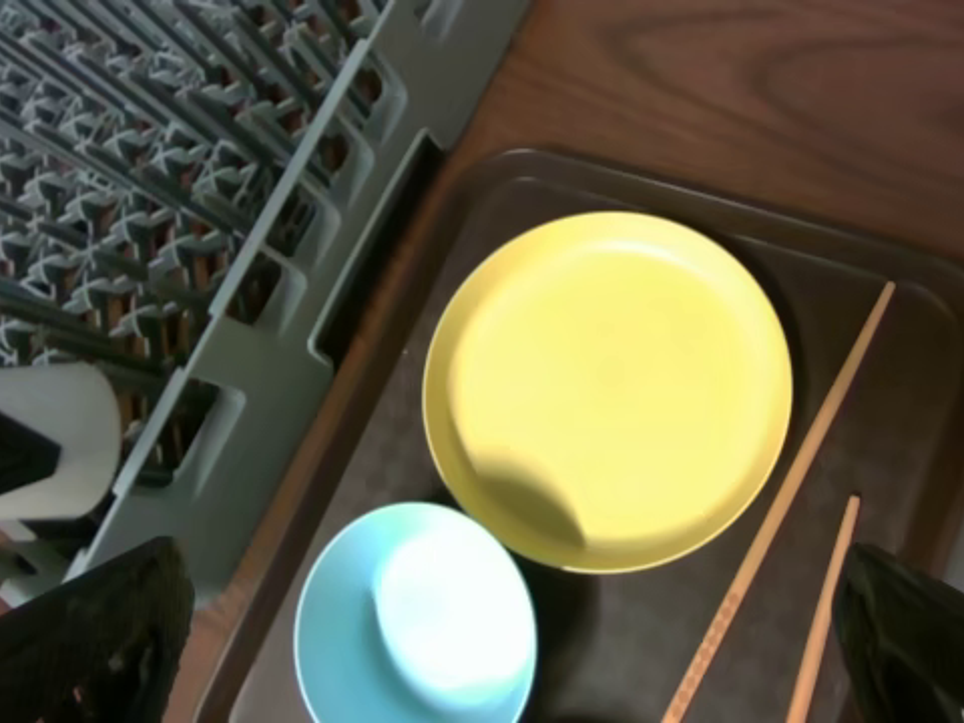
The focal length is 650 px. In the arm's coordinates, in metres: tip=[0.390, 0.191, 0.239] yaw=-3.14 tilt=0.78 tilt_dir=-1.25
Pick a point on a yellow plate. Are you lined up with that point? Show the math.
Yellow plate: at (605, 394)
Spot straight below the gripper: (653, 572)
Offset right in the picture ≈ -0.019 m
Offset up in the picture ≈ 0.089 m
Picture right, in the arm's axes = (cos(yaw), sin(yaw)) = (cos(-3.14), sin(-3.14)) = (-1.000, -0.002)
Picture up, in the arm's axes = (-sin(yaw), cos(yaw)) = (0.002, -1.000)
Move = offset right × picture right + offset up × picture up = -0.019 × (-1.000, -0.002) + 0.089 × (0.002, -1.000) = (0.019, -0.089) m
New position = tip + move = (0.390, 0.191) + (0.019, -0.089) = (0.409, 0.102) m
Distance to move = √(0.019² + (-0.089)²) = 0.091 m
Lined up (within 0.02 m)? 0.091 ≥ 0.02, so no
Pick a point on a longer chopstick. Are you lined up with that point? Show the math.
Longer chopstick: at (806, 452)
Spot straight below the gripper: (653, 572)
Offset right in the picture ≈ 0.074 m
Offset up in the picture ≈ 0.055 m
Picture right, in the arm's axes = (cos(yaw), sin(yaw)) = (cos(-3.14), sin(-3.14)) = (-1.000, -0.002)
Picture up, in the arm's axes = (-sin(yaw), cos(yaw)) = (0.002, -1.000)
Move = offset right × picture right + offset up × picture up = 0.074 × (-1.000, -0.002) + 0.055 × (0.002, -1.000) = (-0.074, -0.055) m
New position = tip + move = (0.390, 0.191) + (-0.074, -0.055) = (0.316, 0.136) m
Distance to move = √((-0.074)² + (-0.055)²) = 0.092 m
Lined up (within 0.02 m)? 0.092 ≥ 0.02, so no
